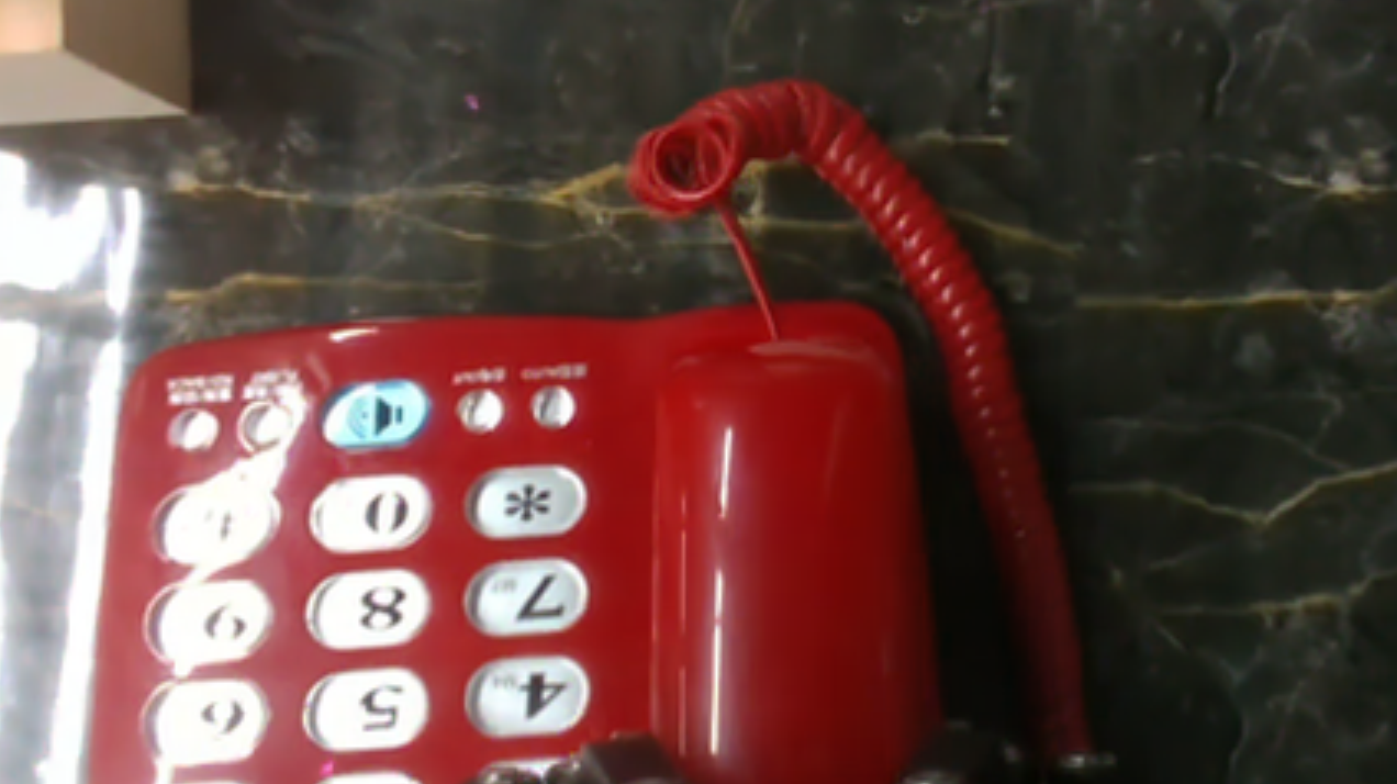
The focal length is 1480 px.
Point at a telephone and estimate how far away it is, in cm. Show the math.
Position in the image: (502, 541)
Opposite edges: (102, 593), (1021, 413)
Apparent span = sqrt((1021 - 102)^2 + (593 - 413)^2) = 936 px
Actual span: about 18.5 cm
Depth = focal length * actual span / apparent span = 1480 * 18.5 / 936 = 29.3 cm
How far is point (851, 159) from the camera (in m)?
0.314
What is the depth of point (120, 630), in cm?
28.5
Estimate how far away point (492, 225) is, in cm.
32.5
